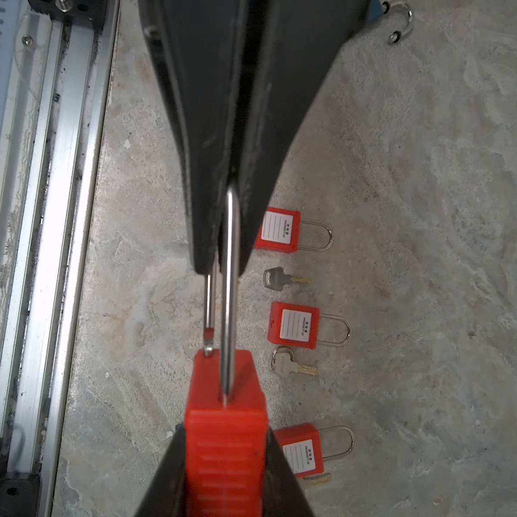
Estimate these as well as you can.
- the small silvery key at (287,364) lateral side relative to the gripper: right
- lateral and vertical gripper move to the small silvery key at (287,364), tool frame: 7.8 cm right, then 12.5 cm down
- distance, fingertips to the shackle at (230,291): 5.2 cm
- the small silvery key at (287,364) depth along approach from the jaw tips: 17.2 cm
